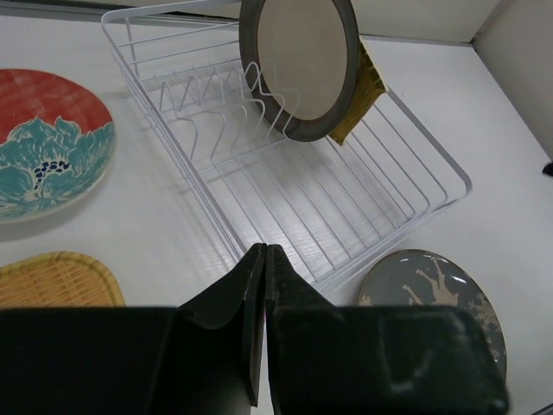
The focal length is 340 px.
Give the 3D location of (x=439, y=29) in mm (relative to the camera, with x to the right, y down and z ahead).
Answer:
(383, -436, 799)

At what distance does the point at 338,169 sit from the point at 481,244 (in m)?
0.26

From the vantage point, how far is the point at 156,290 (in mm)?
373

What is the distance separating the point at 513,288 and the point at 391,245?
8.37 inches

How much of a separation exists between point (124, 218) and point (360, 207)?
321 mm

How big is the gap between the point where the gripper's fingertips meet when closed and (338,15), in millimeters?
305

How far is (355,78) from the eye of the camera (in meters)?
0.37

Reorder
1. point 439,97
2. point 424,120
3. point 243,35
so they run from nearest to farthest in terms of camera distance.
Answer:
point 243,35 < point 424,120 < point 439,97

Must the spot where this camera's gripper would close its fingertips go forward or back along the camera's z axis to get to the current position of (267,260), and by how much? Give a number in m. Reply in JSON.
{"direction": "back", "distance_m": 0.031}

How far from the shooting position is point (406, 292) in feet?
1.46

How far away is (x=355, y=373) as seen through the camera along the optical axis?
30 millimetres

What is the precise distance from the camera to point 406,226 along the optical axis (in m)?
0.47

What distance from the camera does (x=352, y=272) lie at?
447 mm

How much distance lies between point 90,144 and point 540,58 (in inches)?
35.62

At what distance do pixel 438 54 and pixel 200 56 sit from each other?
0.55m

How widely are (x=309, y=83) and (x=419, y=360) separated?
0.43 m

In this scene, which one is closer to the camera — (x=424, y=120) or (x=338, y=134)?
(x=338, y=134)

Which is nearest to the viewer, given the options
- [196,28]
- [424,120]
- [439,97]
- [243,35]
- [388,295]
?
[388,295]

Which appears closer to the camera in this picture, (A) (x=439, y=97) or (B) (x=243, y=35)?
(B) (x=243, y=35)

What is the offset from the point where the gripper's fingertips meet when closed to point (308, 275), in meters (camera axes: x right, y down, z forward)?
(0.042, 0.064, 0.279)

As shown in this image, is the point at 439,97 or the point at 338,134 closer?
the point at 338,134

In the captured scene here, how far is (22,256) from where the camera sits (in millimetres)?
351

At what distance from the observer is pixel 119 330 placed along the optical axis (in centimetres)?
3.2

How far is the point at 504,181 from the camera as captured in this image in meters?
0.62

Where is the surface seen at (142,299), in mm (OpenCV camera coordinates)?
(-148, 94, 364)

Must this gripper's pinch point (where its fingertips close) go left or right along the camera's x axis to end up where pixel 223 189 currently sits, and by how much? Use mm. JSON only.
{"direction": "left", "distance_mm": 68}

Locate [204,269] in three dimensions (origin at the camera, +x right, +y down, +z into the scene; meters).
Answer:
(-0.088, 0.067, 0.397)
